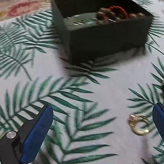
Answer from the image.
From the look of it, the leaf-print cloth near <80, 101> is 16 cm from the camera.
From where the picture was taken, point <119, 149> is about 13 cm away.
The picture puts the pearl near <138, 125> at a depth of 14 cm.
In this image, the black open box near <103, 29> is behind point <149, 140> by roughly 3 cm.
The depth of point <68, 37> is 15 cm.
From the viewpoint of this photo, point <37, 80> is 18 cm away.
